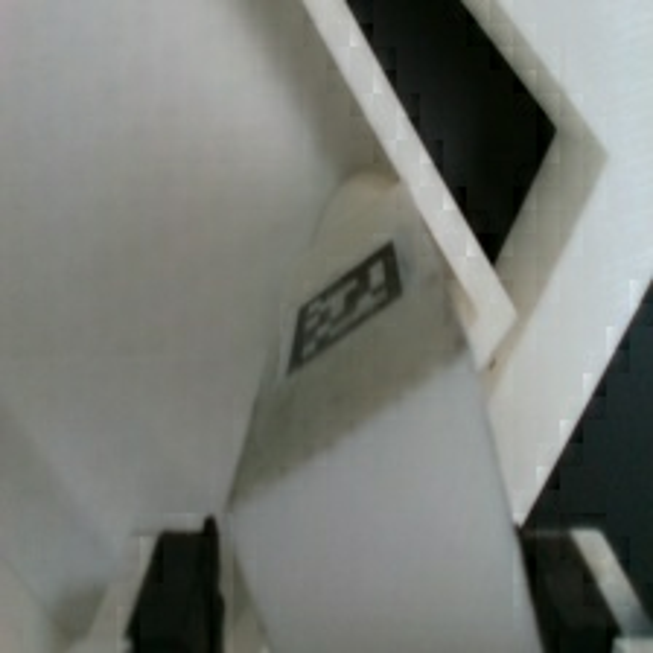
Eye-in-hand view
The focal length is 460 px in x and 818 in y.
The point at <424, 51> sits 12.6 centimeters from the camera.
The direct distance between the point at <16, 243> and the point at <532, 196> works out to 15.5 centimeters.
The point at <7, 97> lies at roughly 13.6 centimeters from the camera.
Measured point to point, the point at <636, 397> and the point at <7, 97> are 19.8 centimeters apart.
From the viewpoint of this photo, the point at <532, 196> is 13.0 centimeters away.
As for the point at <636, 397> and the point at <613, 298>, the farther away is the point at <636, 397>.
